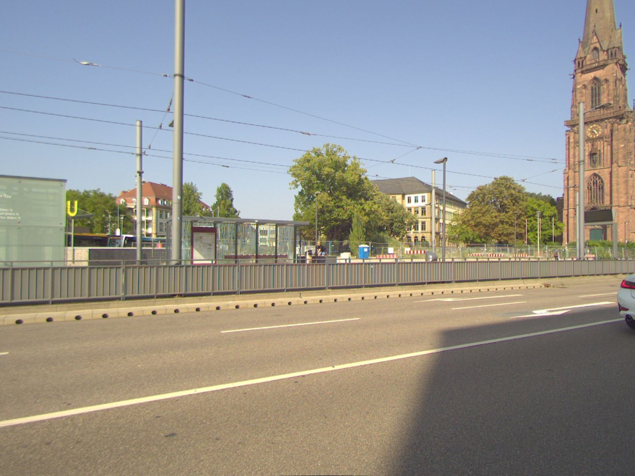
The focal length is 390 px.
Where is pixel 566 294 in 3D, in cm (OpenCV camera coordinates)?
(810, 177, 1244)

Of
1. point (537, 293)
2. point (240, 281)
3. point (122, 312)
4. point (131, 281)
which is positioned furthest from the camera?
point (537, 293)

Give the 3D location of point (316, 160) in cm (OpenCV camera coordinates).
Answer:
(-15, -1380, 7200)

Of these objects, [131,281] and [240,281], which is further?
[240,281]

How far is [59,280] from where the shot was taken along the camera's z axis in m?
8.94

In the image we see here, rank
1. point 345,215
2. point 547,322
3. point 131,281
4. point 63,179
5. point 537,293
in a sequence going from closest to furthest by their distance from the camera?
point 547,322 → point 131,281 → point 537,293 → point 63,179 → point 345,215

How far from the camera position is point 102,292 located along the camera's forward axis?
368 inches

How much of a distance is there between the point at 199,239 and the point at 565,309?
16.9 m

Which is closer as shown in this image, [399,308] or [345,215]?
[399,308]

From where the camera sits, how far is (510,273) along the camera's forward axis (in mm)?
16835

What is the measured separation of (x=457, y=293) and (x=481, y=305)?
309 centimetres

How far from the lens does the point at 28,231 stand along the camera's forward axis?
17.7 m

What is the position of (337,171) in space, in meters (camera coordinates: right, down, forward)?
(3.76, -11.53, 70.82)

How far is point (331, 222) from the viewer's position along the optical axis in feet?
242

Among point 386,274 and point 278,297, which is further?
point 386,274

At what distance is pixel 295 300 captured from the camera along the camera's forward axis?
1111 centimetres

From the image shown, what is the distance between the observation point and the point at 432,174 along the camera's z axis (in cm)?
2909

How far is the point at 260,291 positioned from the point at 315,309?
233 centimetres

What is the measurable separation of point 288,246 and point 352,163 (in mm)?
52416

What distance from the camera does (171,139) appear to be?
10270 millimetres

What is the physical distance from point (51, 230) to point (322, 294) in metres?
14.3

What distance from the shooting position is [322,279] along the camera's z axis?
1219cm

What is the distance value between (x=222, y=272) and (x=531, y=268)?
1416 centimetres
